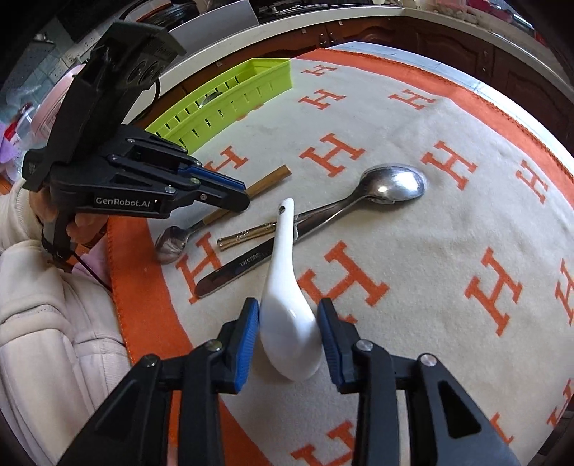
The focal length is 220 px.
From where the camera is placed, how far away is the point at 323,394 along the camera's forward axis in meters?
0.106

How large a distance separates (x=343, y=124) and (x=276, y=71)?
5.41 inches

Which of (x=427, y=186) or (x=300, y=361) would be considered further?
(x=427, y=186)

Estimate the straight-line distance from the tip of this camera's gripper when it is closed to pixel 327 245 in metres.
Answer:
0.048

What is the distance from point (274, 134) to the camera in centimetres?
21.6

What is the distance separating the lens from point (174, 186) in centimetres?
12.4

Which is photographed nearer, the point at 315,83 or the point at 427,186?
the point at 427,186

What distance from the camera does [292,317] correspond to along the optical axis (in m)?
0.104

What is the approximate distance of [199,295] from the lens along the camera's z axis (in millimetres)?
154

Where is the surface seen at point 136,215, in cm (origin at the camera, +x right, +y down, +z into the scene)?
(-9.1, -1.9, 10.9)

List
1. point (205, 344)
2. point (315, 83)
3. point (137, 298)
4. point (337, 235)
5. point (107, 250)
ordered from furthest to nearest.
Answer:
point (315, 83)
point (107, 250)
point (137, 298)
point (337, 235)
point (205, 344)

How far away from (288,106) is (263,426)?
0.321m

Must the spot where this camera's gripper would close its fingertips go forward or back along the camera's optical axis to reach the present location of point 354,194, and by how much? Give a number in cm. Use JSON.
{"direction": "forward", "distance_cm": 1.9}

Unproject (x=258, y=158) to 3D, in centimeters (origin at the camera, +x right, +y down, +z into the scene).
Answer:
(-2.9, -8.8, 20.4)

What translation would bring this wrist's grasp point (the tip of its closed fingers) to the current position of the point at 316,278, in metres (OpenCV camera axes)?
(0.017, -0.017, 0.009)

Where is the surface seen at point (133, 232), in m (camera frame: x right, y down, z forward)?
(-0.185, -0.017, 0.217)

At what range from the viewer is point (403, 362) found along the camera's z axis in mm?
68

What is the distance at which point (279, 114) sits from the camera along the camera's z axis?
233mm

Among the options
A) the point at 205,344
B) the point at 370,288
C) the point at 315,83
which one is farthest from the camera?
the point at 315,83

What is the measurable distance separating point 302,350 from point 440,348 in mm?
83

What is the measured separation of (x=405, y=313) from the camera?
11.3 centimetres

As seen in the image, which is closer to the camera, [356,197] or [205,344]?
[205,344]

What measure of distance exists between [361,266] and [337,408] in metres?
0.089

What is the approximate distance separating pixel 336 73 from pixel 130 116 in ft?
1.306

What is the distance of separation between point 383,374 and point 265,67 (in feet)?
1.344

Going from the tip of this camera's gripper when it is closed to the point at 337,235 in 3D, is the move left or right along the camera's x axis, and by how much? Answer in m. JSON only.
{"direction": "right", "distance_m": 0.032}

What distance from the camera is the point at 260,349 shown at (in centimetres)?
12.7
